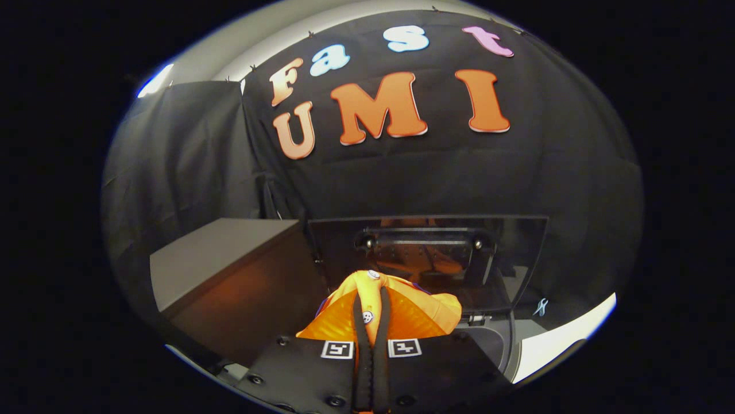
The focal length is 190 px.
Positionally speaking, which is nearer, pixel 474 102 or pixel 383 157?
pixel 474 102

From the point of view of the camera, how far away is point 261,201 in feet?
3.698

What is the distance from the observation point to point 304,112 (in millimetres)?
800

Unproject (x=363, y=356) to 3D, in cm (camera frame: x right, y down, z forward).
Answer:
(-0.4, 7.5, 6.3)

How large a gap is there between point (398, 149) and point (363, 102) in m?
0.287

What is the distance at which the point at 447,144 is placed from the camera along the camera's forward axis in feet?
2.003

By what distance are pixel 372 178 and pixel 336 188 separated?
0.216 metres

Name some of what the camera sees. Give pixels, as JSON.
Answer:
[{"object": "washing machine lid", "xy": [517, 253]}, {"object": "bunched orange garment", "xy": [428, 313]}, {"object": "grey-topped cabinet", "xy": [218, 259]}]

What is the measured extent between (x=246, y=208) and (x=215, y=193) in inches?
10.06

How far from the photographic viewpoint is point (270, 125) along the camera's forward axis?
938 mm

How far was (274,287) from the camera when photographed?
0.271 metres

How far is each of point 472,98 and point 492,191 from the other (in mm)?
418

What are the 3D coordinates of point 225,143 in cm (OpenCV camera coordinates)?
(-98.3, -54.6, 87.9)

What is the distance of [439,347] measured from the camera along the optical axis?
60 millimetres

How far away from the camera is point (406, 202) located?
792mm

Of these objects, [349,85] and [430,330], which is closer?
[430,330]

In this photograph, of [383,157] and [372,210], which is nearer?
[383,157]

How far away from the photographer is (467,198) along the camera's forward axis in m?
0.667
